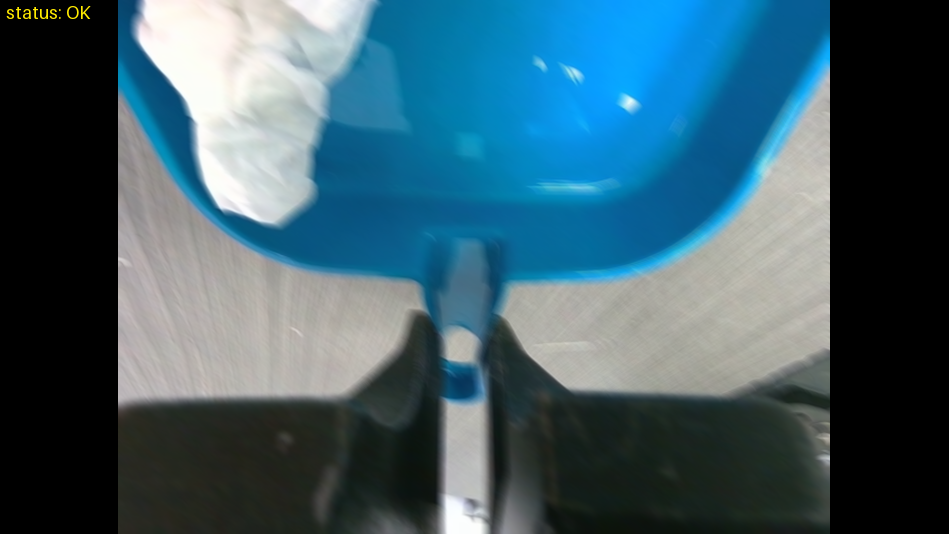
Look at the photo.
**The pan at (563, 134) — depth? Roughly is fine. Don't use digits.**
Eleven centimetres.

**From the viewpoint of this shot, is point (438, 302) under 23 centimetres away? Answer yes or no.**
Yes.

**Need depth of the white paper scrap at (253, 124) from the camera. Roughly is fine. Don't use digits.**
Eight centimetres.

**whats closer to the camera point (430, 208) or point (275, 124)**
Point (275, 124).

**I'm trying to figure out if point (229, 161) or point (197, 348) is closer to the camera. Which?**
Point (229, 161).

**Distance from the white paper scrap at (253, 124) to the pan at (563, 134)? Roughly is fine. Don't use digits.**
Seven centimetres.

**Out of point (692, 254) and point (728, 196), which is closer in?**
Point (728, 196).

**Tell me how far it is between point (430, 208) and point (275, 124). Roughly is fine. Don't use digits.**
Four centimetres.

